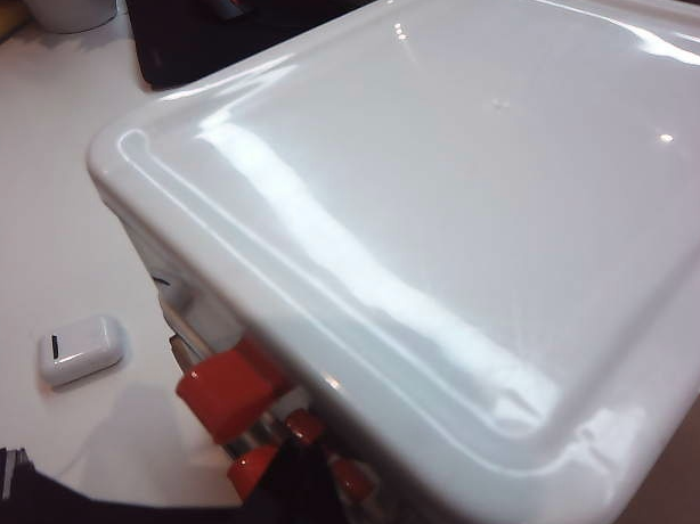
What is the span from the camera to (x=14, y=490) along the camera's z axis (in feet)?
0.564

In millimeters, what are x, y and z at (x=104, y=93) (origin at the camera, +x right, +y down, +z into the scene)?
(-312, -214, 663)

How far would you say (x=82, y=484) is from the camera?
12.70 inches

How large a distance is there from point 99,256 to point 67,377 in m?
0.129

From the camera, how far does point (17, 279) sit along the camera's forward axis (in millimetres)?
447

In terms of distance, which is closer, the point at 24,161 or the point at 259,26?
the point at 24,161

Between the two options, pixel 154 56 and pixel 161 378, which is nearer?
pixel 161 378

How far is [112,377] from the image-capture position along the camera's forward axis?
1.228 ft

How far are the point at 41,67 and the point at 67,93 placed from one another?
0.104 m

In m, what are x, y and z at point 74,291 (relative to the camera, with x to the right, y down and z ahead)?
(-0.228, 0.024, 0.434)

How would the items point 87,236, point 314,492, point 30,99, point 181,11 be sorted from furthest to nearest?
1. point 181,11
2. point 30,99
3. point 87,236
4. point 314,492

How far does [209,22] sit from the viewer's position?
29.01 inches

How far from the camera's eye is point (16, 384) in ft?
1.230

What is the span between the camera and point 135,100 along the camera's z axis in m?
0.647

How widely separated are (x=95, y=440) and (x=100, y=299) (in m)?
0.126

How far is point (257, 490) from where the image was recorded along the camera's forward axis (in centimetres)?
8.3

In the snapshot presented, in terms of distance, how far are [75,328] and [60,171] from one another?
0.249 metres

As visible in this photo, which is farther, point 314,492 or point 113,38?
point 113,38

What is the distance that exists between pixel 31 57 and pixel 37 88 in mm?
108

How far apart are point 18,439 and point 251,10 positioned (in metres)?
0.626

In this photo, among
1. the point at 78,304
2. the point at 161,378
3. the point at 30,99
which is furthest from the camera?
the point at 30,99

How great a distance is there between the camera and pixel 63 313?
418 mm

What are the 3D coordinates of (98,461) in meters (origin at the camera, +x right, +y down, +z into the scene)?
(-0.160, 0.127, 0.332)
